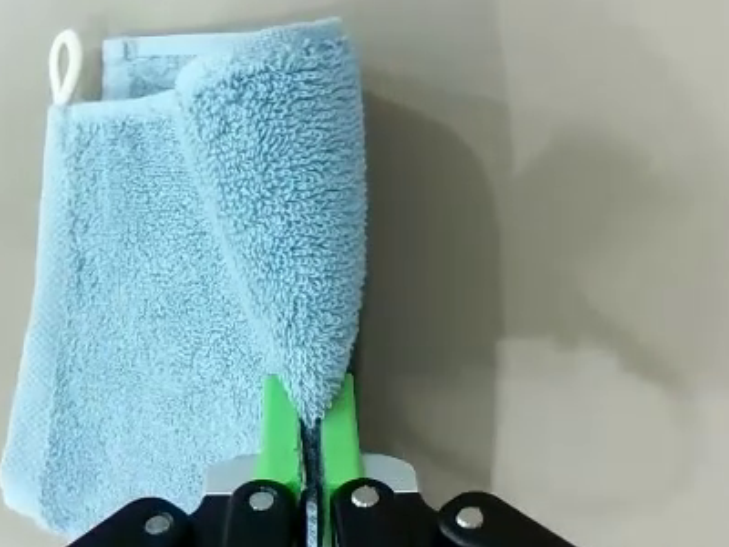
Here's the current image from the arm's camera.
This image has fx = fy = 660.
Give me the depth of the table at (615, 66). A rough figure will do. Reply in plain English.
Maybe 16 cm.
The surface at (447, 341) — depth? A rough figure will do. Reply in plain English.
Maybe 19 cm.
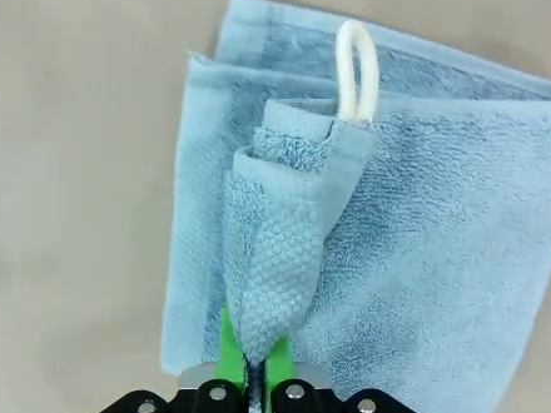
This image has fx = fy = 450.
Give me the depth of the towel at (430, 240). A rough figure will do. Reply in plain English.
Maybe 18 cm.
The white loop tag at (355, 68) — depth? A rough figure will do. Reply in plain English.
Maybe 15 cm.
